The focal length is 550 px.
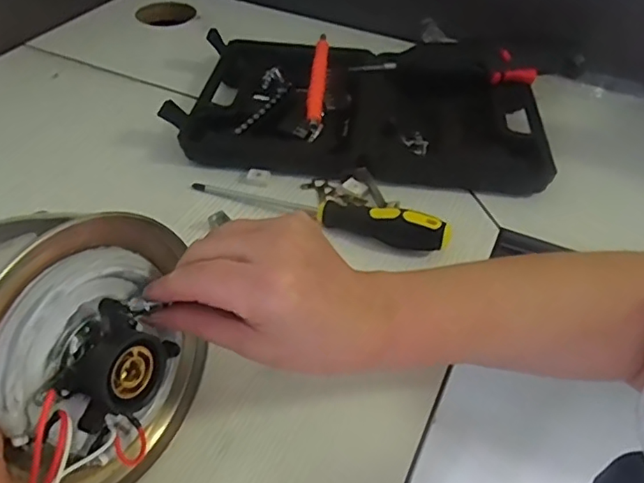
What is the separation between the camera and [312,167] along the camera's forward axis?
509 millimetres

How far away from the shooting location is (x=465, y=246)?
1.501 ft

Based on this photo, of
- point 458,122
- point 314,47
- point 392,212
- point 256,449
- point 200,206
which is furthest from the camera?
point 314,47

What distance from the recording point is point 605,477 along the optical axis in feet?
1.64

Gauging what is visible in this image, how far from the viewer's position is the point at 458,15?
65.1 centimetres

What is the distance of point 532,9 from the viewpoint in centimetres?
63.7

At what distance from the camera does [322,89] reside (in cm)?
56.7

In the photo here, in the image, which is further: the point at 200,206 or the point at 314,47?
the point at 314,47

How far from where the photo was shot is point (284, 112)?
53.2cm

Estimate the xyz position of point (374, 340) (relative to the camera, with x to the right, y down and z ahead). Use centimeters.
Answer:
(2.6, 5.0, 27.3)

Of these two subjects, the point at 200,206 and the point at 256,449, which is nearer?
the point at 256,449

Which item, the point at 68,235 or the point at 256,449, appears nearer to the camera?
the point at 68,235

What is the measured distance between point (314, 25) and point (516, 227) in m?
0.45

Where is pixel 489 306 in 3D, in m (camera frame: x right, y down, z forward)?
(0.094, 0.037, 0.307)

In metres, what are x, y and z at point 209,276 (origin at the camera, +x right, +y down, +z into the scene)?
(-0.051, 0.016, 0.250)

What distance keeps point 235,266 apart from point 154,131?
347 mm

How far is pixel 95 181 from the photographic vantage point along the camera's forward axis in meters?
0.50

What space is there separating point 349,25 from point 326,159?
1.050ft

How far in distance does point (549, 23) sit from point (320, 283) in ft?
1.79

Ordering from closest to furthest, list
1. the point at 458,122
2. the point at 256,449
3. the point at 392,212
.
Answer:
1. the point at 256,449
2. the point at 392,212
3. the point at 458,122

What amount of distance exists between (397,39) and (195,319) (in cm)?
56.0

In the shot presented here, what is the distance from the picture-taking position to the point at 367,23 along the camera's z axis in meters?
0.73
